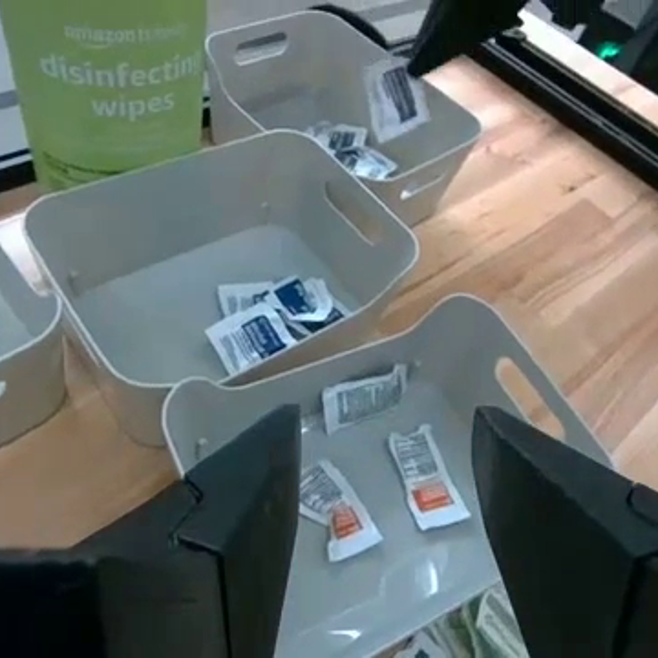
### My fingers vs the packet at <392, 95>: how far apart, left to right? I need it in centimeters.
Approximately 3.2 cm right.

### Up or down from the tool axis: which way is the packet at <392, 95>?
Move up.

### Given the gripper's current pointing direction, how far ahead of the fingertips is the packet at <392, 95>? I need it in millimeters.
361 mm from the fingertips.

